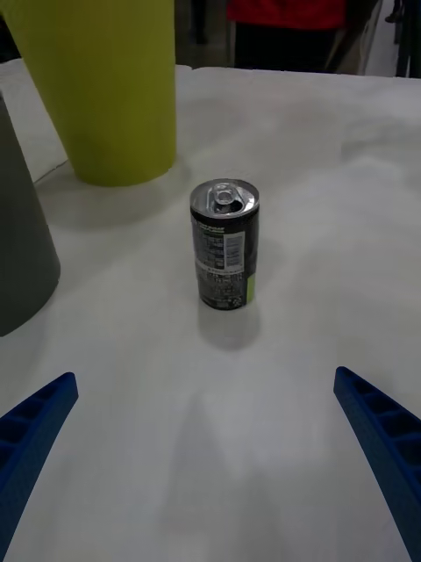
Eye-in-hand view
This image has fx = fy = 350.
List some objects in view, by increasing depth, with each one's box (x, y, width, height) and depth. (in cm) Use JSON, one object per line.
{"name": "black beverage can", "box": [190, 179, 70, 131], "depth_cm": 24.3}
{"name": "gray cup", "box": [0, 93, 61, 243], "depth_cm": 30.0}
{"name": "yellow-green cup", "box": [0, 0, 175, 186], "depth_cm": 36.1}

